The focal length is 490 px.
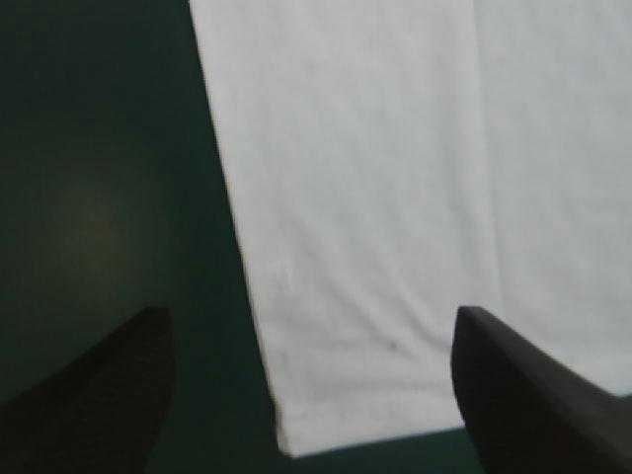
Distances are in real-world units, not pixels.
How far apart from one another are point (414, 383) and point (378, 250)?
7.5 cm

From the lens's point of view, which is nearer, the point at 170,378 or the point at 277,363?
the point at 170,378

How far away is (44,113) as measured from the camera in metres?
0.238

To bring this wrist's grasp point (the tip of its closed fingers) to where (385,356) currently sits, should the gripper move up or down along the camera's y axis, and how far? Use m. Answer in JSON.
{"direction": "down", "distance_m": 0.045}

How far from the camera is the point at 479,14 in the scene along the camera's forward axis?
0.240 metres

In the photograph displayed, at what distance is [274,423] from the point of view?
26.2 cm

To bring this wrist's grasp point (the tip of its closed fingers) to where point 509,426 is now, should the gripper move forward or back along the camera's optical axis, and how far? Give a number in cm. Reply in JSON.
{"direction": "back", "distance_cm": 2.9}

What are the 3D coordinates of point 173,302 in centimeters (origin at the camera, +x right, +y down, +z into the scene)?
(-7.1, 4.6, 25.1)

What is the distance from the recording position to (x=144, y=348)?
0.100 meters

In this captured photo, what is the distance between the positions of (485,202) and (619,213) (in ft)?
0.227

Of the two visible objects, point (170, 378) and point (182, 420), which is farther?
point (182, 420)

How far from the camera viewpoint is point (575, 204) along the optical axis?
0.825 ft

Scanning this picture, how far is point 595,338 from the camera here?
26.1cm

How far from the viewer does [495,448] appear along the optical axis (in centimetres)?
9.7

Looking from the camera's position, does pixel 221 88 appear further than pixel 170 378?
Yes

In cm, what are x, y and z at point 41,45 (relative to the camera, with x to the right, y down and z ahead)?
(-12.8, -8.0, 23.5)

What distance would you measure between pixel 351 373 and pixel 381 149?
11.9 centimetres

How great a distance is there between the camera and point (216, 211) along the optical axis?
246 mm

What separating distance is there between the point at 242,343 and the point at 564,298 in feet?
0.557

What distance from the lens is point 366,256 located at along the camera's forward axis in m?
0.252

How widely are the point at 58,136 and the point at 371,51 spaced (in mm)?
158

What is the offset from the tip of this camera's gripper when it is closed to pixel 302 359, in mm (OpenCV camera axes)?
(-6, 46, 137)

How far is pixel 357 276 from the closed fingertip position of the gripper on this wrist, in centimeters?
13.5

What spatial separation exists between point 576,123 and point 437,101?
7.0 centimetres

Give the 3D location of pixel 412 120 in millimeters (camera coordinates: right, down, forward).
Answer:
(50, -46, 245)
